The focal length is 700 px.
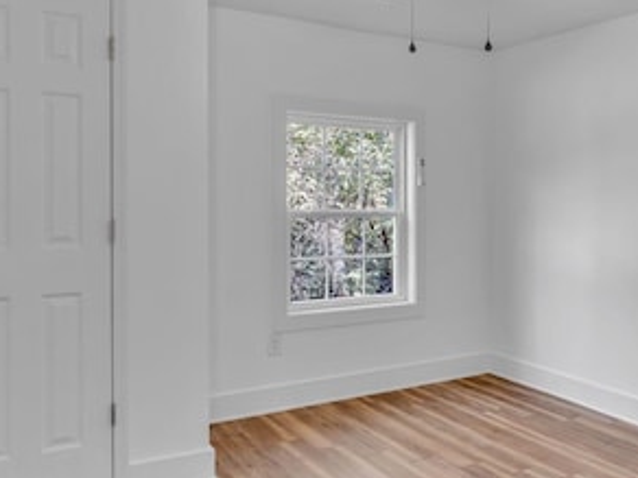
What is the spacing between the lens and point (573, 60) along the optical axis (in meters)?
4.19

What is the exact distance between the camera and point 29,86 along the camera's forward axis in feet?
10.0

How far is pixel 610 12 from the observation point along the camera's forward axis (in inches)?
148

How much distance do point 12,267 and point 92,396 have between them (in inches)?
24.6

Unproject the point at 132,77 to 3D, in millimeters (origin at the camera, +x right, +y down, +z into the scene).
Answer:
(-781, -703, 3193)

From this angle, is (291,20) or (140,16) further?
(291,20)

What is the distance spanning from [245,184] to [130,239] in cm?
116

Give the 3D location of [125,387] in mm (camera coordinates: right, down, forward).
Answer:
(-798, 630, 3218)

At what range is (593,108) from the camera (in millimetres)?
4062

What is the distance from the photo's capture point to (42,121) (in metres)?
3.08

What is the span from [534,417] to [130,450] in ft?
7.15

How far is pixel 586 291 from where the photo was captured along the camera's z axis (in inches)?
163

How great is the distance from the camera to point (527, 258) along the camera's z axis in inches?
183

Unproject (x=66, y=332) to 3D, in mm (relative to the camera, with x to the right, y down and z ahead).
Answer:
(-1011, 382, 3143)

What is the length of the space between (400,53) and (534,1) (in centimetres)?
119

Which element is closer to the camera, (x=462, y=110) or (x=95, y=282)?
(x=95, y=282)

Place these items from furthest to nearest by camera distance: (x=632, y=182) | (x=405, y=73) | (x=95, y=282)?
(x=405, y=73) > (x=632, y=182) > (x=95, y=282)

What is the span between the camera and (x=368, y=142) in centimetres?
473

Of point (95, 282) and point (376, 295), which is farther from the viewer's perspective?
point (376, 295)

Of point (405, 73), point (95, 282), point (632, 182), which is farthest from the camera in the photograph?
point (405, 73)

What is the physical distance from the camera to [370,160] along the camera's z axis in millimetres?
4734

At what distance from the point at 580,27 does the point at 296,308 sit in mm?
2505

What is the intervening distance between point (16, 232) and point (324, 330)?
199 centimetres
